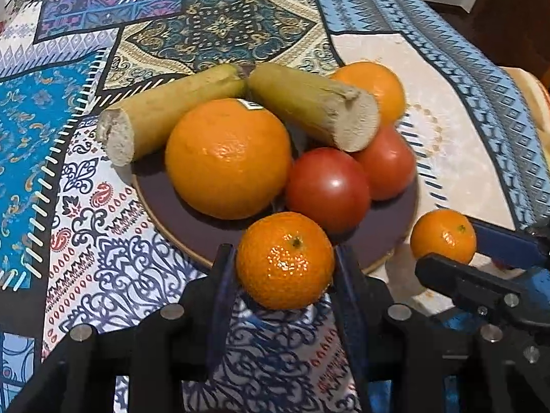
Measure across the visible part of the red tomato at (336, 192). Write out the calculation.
True size ≈ 4.6 cm
Opposite edges: (293, 166), (367, 211)
Size in the image = √((367 − 293)² + (211 − 166)²) = 87 px
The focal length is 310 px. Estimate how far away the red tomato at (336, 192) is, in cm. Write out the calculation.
Distance = focal length × true size / size in the image = 310 × 4.6 / 87 = 16.4 cm
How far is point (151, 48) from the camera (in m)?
0.28
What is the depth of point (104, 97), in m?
0.23
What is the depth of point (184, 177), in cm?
14.5
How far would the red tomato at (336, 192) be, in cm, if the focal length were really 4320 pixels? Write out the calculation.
Distance = focal length × true size / size in the image = 4320 × 4.6 / 87 = 228.4 cm
